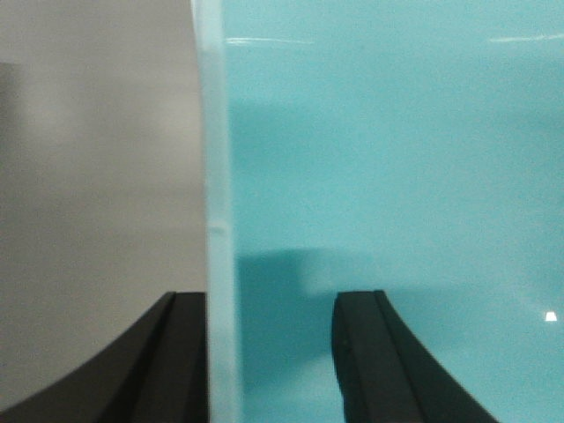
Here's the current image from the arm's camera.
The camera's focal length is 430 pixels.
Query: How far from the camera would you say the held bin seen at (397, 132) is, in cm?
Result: 16.8
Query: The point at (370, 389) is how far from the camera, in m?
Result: 0.074
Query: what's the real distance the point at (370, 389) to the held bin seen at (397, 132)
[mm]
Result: 114
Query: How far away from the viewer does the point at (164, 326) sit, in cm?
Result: 9.0
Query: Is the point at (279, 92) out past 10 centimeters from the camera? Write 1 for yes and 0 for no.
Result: 1
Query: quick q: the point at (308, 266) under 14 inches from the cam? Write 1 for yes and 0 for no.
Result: 1
